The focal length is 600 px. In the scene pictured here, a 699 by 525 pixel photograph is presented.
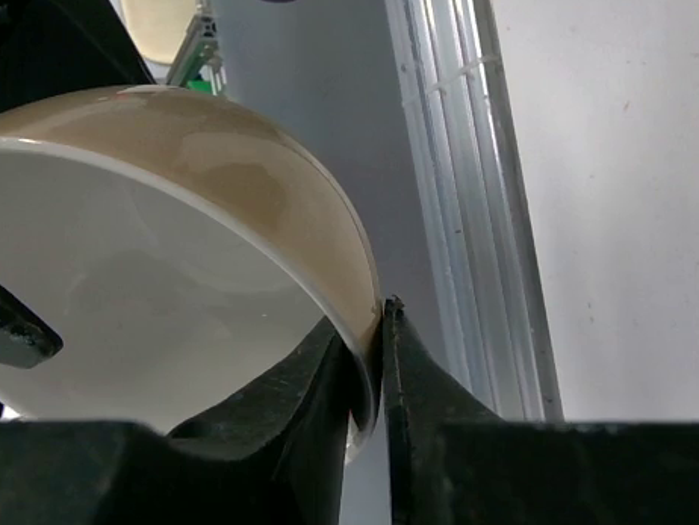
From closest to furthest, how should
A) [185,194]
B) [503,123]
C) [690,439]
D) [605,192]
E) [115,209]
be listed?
[690,439] → [185,194] → [115,209] → [605,192] → [503,123]

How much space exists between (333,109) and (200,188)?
45.3cm

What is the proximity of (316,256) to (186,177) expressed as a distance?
2.8 cm

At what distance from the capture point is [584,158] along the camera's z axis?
11.60 inches

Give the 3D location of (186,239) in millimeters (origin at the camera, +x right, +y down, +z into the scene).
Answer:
(-46, -7, 172)

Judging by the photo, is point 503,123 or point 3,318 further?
point 503,123

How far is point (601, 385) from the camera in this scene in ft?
1.013

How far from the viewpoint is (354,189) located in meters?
0.525

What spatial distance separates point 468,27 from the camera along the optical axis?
1.161 ft

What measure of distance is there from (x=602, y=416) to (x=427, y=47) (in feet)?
0.840

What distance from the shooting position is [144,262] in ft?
0.569

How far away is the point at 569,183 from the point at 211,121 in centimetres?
23.6

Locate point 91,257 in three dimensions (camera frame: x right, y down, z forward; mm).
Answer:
(-70, -1, 166)

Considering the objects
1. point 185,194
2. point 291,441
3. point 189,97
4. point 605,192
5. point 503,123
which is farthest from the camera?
point 503,123

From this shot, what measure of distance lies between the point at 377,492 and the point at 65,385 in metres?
0.472

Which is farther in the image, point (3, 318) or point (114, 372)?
point (114, 372)

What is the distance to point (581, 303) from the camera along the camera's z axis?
0.313 metres

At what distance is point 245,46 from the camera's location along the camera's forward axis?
2.367 feet

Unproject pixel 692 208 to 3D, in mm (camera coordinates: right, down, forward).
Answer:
(148, -23, 247)

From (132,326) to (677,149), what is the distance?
228mm

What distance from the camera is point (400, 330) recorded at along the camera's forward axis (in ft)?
0.393

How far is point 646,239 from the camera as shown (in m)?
0.270

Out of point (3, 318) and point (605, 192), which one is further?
point (605, 192)
